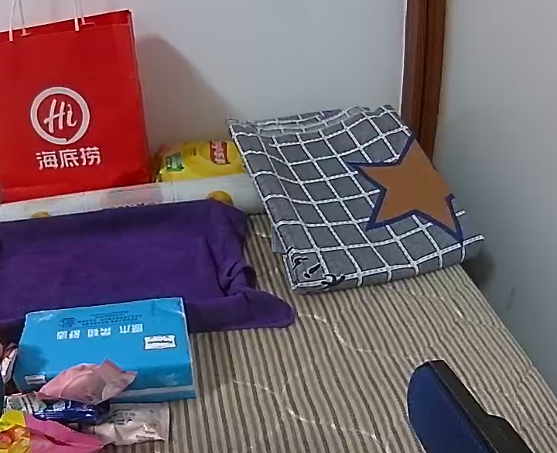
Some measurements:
depth of the surface at (343,23)
0.734 metres.
Report the depth value at the surface at (218,353).
0.456 metres.
What's the camera depth reading for the surface at (398,388)?
0.424 metres.
quick check: the surface at (400,355) or the surface at (100,179) closer to cam?
The surface at (400,355).
Distance between the surface at (482,445) and the surface at (398,388) please
0.368 metres.
Depth-wise, which is further back, the surface at (149,132) or the surface at (482,445)?
The surface at (149,132).
Any idea how far the surface at (218,353) is from the surface at (149,132)?
0.433 metres.
